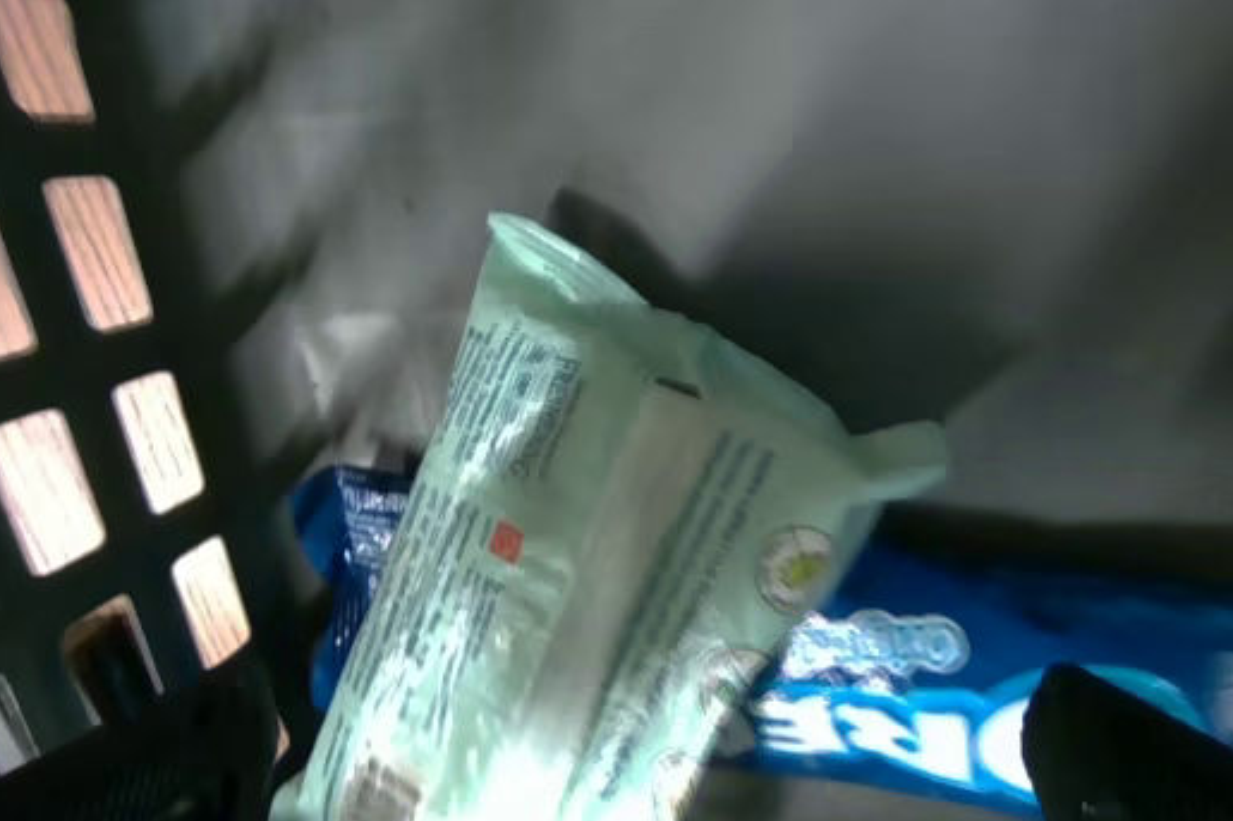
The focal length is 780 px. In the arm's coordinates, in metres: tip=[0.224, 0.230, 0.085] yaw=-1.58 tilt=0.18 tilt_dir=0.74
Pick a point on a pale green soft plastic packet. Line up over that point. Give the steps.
Pale green soft plastic packet: at (647, 496)
Going straight down, the gripper lands at: (658, 600)
Gap right in the image: about -0.002 m
Gap up in the image: about 0.015 m
Image right, in the arm's axes = (cos(yaw), sin(yaw)) = (cos(-1.58), sin(-1.58)) = (-0.009, -1.000)
Image up, in the arm's axes = (-sin(yaw), cos(yaw)) = (1.000, -0.009)
Move = gap right * image right + gap up * image up = -0.002 * (-0.009, -1.000) + 0.015 * (1.000, -0.009) = (0.015, 0.002) m
Target = tip + move = (0.224, 0.230) + (0.015, 0.002) = (0.239, 0.232) m
Length of the move = sqrt(0.015^2 + 0.002^2) = 0.015 m
Already lined up (within 0.02 m)? 0.015 < 0.02, so yes
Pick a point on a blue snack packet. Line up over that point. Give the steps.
Blue snack packet: at (887, 704)
Going straight down, the gripper lands at: (658, 600)
Gap right in the image: about 0.040 m
Gap up in the image: about -0.030 m
Image right, in the arm's axes = (cos(yaw), sin(yaw)) = (cos(-1.58), sin(-1.58)) = (-0.009, -1.000)
Image up, in the arm's axes = (-sin(yaw), cos(yaw)) = (1.000, -0.009)
Move = gap right * image right + gap up * image up = 0.040 * (-0.009, -1.000) + (-0.030) * (1.000, -0.009) = (-0.030, -0.040) m
Target = tip + move = (0.224, 0.230) + (-0.030, -0.040) = (0.194, 0.190) m
Length of the move = sqrt((-0.030)^2 + (-0.040)^2) = 0.050 m
Already lined up (within 0.02 m)? 0.050 >= 0.02, so no
